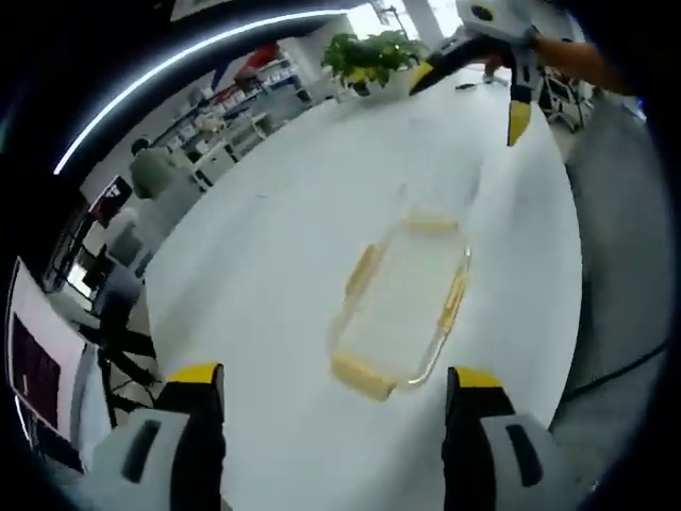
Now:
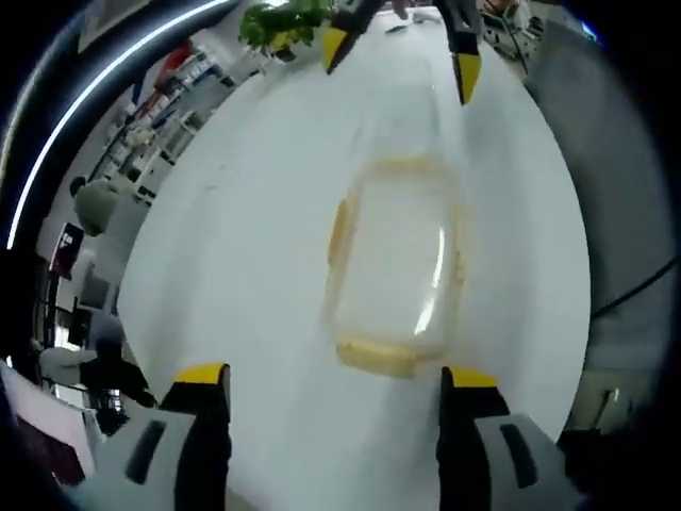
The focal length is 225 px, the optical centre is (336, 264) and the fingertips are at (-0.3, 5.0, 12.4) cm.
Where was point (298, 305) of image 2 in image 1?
[311, 321]
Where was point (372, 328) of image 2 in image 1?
[366, 353]
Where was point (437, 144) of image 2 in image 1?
[469, 215]
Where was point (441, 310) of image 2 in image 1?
[424, 351]
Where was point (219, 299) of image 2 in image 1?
[243, 301]
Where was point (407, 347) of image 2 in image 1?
[389, 374]
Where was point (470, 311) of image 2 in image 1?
[450, 358]
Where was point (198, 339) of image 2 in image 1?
[212, 329]
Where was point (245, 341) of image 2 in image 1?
[254, 342]
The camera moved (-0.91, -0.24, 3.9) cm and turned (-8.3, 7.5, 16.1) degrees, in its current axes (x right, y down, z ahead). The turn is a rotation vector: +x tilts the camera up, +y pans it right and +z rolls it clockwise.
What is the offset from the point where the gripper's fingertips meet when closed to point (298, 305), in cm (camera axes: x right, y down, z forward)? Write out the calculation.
Same point in image 1: (311, 321)
Lens distortion: too large to triangulate
Depth by eye ≈ 21.1 cm
Right of the camera = (x - centre x) * depth / focal length = (298 - 336) * 21.1 / 225 = -3.6 cm
Down from the camera = (y - centre y) * depth / focal length = (305 - 264) * 21.1 / 225 = 3.8 cm
Offset = (right, down, depth) - fingertips = (-3.6, 3.8, 21.1) - (-0.3, 5.0, 12.4) = (-3.3, -1.2, 8.7) cm
Between the fingers? no
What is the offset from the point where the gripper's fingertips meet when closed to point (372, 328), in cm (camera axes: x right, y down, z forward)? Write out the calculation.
Same point in image 1: (366, 353)
Lens distortion: too large to triangulate
Depth by eye ≈ 17.4 cm
Right of the camera ≈ 2.9 cm
Down from the camera ≈ 5.2 cm
Offset = (right, down, depth) - fingertips = (2.9, 5.2, 17.4) - (-0.3, 5.0, 12.4) = (3.2, 0.2, 5.0) cm
Between the fingers? no
